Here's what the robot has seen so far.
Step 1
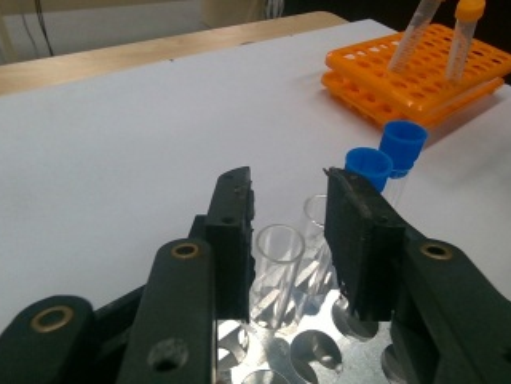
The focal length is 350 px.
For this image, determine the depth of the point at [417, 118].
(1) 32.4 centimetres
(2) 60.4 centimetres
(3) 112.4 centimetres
(1) 32.4 centimetres
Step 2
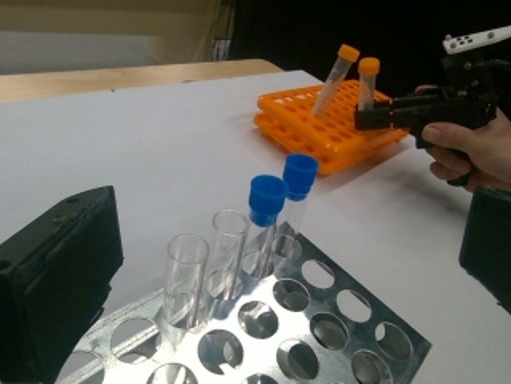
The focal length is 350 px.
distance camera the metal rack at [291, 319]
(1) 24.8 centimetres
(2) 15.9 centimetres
(2) 15.9 centimetres
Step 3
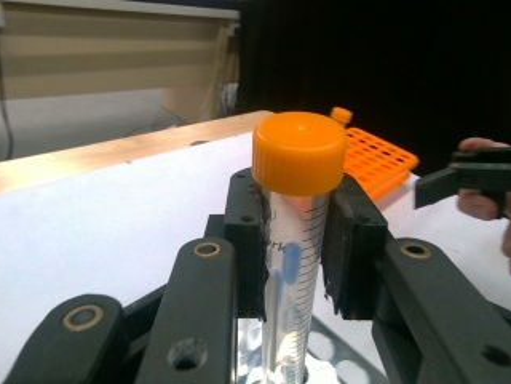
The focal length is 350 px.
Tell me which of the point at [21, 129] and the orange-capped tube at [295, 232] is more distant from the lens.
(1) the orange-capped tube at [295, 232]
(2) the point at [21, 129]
(2) the point at [21, 129]
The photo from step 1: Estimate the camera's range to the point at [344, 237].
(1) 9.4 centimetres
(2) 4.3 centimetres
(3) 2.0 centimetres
(1) 9.4 centimetres
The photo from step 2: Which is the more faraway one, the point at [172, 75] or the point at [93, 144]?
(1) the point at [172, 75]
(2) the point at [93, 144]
(1) the point at [172, 75]
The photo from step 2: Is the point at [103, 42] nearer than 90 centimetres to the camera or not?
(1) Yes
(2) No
(2) No
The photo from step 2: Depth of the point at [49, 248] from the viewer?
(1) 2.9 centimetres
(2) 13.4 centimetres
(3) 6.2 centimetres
(3) 6.2 centimetres
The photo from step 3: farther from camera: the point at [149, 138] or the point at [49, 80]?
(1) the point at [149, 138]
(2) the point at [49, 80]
(2) the point at [49, 80]
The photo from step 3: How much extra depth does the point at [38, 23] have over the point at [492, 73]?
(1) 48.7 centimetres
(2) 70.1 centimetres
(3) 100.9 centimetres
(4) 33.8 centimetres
(4) 33.8 centimetres
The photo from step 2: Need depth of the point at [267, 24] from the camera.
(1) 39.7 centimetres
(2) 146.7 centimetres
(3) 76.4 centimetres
(2) 146.7 centimetres
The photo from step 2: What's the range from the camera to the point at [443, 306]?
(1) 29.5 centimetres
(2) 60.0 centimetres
(1) 29.5 centimetres
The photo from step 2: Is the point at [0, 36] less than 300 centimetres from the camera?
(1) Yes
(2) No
(1) Yes
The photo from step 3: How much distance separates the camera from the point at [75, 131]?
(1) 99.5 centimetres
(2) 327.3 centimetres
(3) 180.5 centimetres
(3) 180.5 centimetres
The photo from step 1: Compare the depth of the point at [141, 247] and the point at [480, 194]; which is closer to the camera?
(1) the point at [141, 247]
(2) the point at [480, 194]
(1) the point at [141, 247]
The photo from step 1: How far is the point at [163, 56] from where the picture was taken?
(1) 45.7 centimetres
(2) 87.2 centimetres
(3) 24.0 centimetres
(1) 45.7 centimetres
